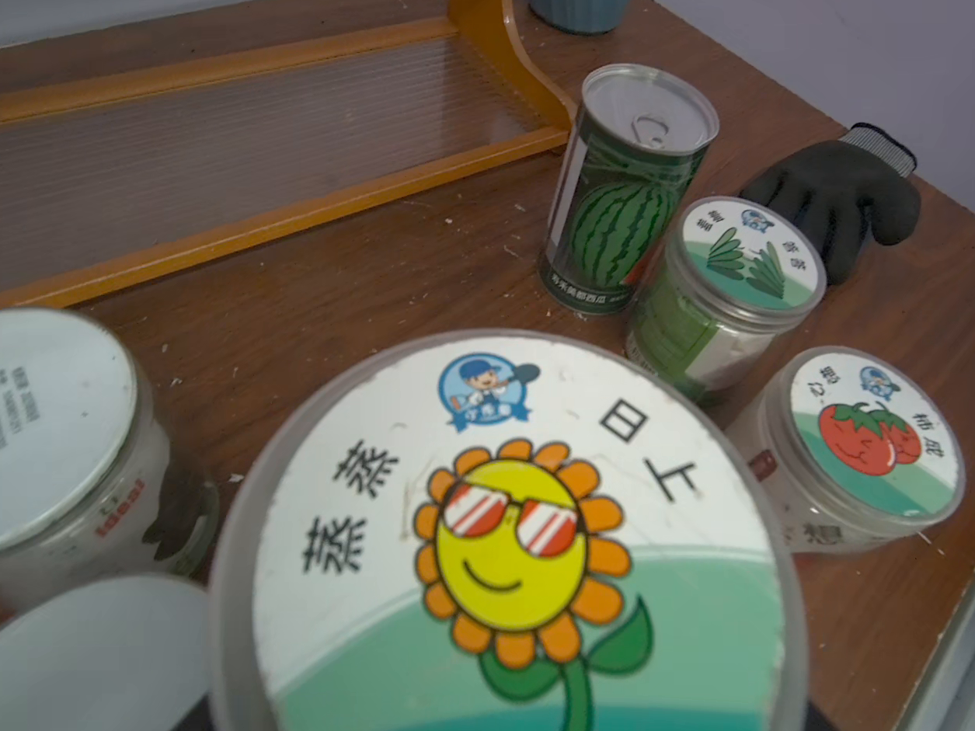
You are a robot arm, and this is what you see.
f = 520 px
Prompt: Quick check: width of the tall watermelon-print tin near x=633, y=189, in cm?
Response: Approximately 6.8cm.

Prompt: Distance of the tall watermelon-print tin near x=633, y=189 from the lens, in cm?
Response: It's about 27.8cm away.

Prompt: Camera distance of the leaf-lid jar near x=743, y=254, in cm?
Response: 27.7cm, roughly.

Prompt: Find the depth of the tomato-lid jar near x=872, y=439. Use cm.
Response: The tomato-lid jar near x=872, y=439 sits about 22.8cm away.

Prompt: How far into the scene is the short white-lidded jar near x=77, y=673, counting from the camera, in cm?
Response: Depth: 12.7cm.

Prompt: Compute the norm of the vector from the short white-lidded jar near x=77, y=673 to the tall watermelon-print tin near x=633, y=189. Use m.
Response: About 0.277m.

